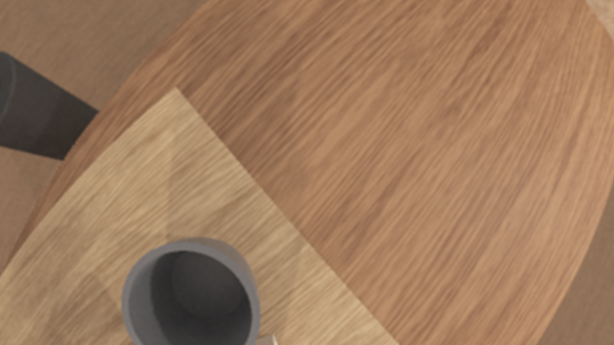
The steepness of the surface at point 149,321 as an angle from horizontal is 88°.
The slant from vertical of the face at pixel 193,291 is 90°.
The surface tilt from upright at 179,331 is 5°.
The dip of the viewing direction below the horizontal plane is 80°.
